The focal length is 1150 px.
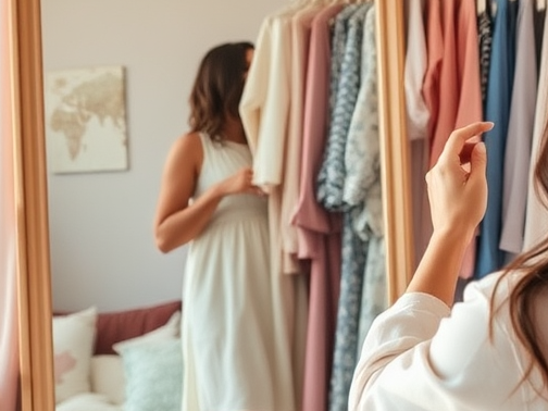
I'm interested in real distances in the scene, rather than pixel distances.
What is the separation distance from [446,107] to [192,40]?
2.13 feet

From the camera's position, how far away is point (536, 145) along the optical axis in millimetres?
2746

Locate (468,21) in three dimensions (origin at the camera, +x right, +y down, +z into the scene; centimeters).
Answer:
(49, -47, 289)

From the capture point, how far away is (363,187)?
287 centimetres

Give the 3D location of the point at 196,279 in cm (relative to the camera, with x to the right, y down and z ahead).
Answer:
(-19, 18, 281)

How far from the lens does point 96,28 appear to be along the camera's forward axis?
274 centimetres

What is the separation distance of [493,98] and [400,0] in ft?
1.13

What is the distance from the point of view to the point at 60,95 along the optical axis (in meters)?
2.74

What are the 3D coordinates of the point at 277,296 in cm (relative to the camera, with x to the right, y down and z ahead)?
(1, 22, 286)

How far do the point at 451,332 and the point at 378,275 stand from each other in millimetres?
1820

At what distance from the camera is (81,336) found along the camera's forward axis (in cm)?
279

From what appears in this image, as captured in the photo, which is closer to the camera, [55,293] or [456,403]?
[456,403]

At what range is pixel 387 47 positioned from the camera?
286 centimetres

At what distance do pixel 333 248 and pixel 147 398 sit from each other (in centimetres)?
58

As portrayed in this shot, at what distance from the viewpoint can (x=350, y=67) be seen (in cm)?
287

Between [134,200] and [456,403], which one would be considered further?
[134,200]

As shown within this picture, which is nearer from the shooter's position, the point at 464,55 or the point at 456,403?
the point at 456,403

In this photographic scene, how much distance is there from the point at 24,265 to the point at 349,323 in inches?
31.2

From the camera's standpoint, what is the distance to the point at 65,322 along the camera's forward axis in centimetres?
278

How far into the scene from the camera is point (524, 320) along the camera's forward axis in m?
1.02

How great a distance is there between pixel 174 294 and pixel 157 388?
0.76ft
